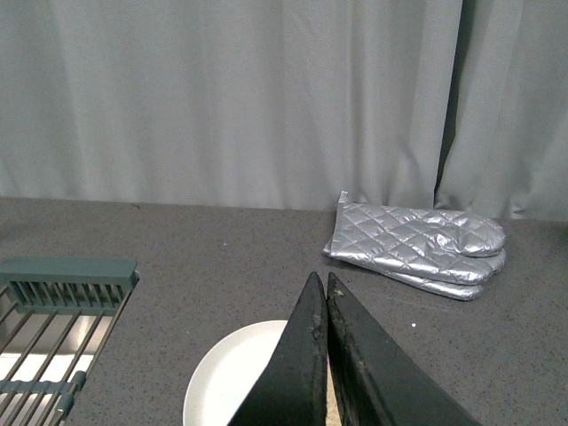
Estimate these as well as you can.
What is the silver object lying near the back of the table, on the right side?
A folded, quilted silver pad

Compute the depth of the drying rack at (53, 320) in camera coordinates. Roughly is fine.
19 inches

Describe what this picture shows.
A dark gripper reaches over a white round plate on a grey table, with a slatted rack on the left, a folded silver quilted pad at the back right, and a grey curtain behind.

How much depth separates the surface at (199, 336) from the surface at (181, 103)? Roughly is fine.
6 inches

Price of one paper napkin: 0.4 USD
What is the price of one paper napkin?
0.4 USD

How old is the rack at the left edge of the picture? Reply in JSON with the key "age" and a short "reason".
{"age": null, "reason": "The photo doesn't show how old the rack is, so I can't tell."}

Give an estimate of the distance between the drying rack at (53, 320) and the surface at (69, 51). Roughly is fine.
16 inches

